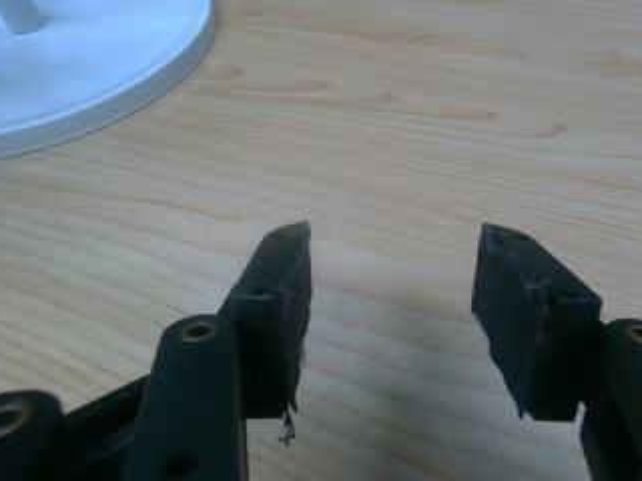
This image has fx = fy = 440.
Operator: Estimate the distance from the camera to the spot at pixel column 201, row 27.
Robot: around 0.251 m
Operator: Estimate the distance from the camera to the spot at pixel column 137, row 395.
Robot: around 0.069 m
Operator: Estimate the distance from the camera to the spot at pixel column 109, row 263.
Robot: around 0.169 m
Operator: Estimate the distance from the camera to the spot at pixel column 526, row 165.
Robot: around 0.183 m
